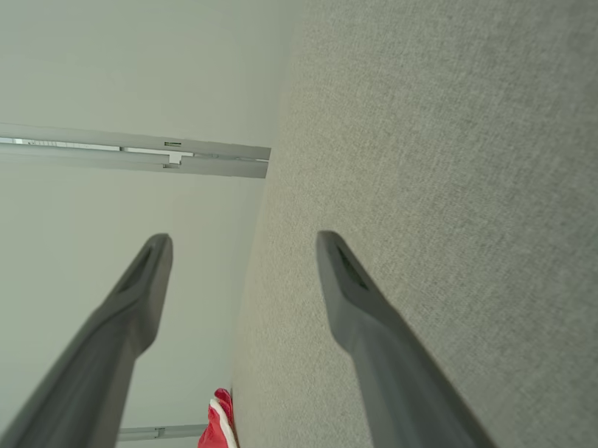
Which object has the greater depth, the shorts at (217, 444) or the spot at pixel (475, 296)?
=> Out of the shorts at (217, 444) and the spot at pixel (475, 296), the one further from the camera is the shorts at (217, 444).
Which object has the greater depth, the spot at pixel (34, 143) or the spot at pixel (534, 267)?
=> Out of the spot at pixel (34, 143) and the spot at pixel (534, 267), the one further from the camera is the spot at pixel (34, 143).
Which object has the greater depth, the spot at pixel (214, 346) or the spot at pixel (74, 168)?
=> Out of the spot at pixel (214, 346) and the spot at pixel (74, 168), the one further from the camera is the spot at pixel (214, 346).
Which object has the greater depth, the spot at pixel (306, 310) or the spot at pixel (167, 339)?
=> Out of the spot at pixel (306, 310) and the spot at pixel (167, 339), the one further from the camera is the spot at pixel (167, 339).
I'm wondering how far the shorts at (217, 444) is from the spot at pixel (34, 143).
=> The distance from the spot at pixel (34, 143) to the shorts at (217, 444) is 655 millimetres.
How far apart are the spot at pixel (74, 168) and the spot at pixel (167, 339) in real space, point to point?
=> Measured in 3D, the distance from the spot at pixel (74, 168) to the spot at pixel (167, 339) is 555 millimetres.
